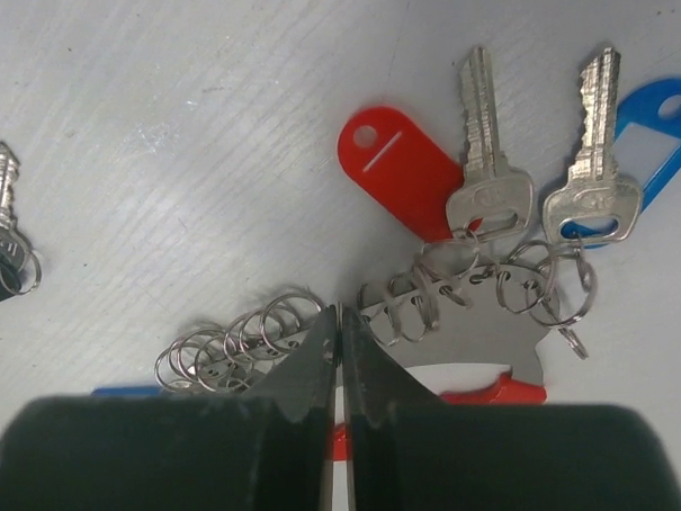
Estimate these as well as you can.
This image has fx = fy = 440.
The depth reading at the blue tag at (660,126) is 108 mm.
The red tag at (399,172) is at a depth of 121 mm.
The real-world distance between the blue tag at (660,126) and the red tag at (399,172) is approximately 65 mm.
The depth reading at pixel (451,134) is 115 mm.
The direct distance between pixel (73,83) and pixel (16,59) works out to 15 mm.
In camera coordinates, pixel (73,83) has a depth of 118 mm.
